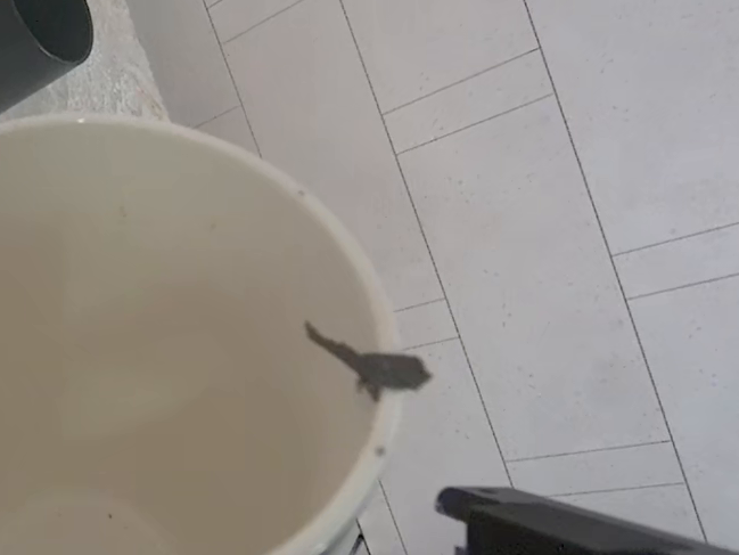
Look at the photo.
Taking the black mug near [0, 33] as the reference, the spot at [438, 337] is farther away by 0.409 metres.
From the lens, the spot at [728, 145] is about 0.740 metres away.
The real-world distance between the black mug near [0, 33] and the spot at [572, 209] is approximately 0.520 metres.
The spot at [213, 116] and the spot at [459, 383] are 0.351 metres apart.
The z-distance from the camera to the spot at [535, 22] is 0.737 metres.
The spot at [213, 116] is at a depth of 0.812 metres.
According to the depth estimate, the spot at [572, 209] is 0.775 metres from the camera.
